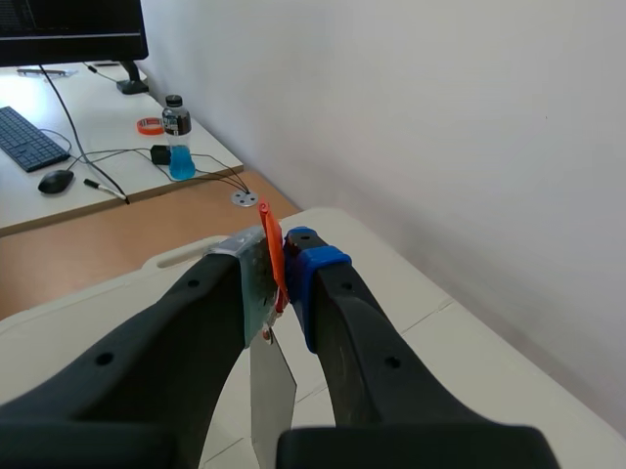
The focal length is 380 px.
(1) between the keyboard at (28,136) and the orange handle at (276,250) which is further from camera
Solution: The keyboard
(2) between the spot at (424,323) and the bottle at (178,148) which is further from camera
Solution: The bottle at (178,148)
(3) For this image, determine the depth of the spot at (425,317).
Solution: 51.5 cm
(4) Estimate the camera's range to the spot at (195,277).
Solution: 9.2 cm
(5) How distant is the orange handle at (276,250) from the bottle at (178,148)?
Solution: 102.4 cm
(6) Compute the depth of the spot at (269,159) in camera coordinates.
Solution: 107.9 cm
